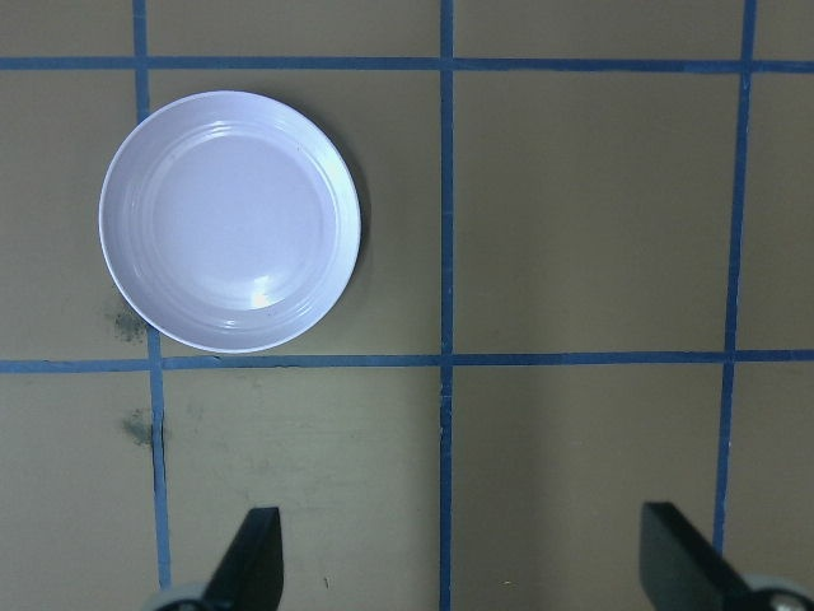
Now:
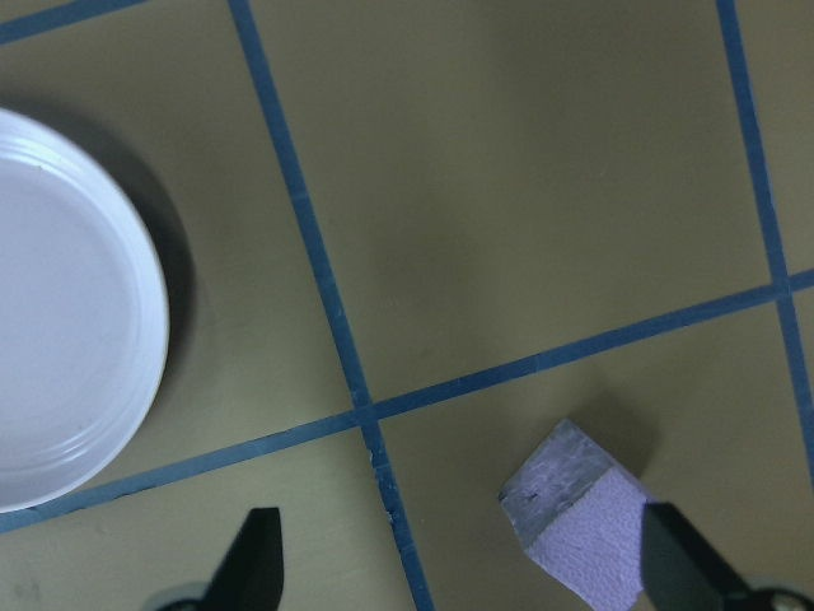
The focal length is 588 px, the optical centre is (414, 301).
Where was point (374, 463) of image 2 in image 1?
[442, 393]
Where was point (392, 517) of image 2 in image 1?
[443, 431]
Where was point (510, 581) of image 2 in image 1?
[505, 496]
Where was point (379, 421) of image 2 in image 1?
[453, 367]
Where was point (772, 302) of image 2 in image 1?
[721, 364]
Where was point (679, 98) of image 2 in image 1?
[696, 220]
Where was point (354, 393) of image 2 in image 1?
[443, 344]
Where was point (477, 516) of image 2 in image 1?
[496, 446]
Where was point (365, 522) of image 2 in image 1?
[424, 429]
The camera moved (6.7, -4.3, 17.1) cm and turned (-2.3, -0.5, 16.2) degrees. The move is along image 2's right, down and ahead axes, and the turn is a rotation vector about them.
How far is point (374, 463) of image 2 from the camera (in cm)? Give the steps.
In image 1: (442, 393)
Lens distortion: small
Without the rotation = (442, 393) rotated by (2.3, 0.5, -16.2) degrees = (468, 357)
Shift in y = 357 - 463 = -106 px
Pixels from centre = 357 - 301 = 56 px
Depth = (focal length * move down - pixels from centre * move ahead) / shift = (588 * (-4.3) - 56 * 17.1) / (-106) = (-2528.4 - 957.6) / (-106) = -3486 / (-106) = 32.9 cm
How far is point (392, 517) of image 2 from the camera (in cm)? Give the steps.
In image 1: (443, 431)
Lens distortion: small
Without the rotation = (443, 431) rotated by (2.3, 0.5, -16.2) degrees = (479, 393)
Shift in y = 393 - 517 = -124 px
Pixels from centre = 393 - 301 = 92 px
Depth = (focal length * move down - pixels from centre * move ahead) / shift = (588 * (-4.3) - 92 * 17.1) / (-124) = (-2528.4 - 1573.2) / (-124) = -4101.6 / (-124) = 33.1 cm
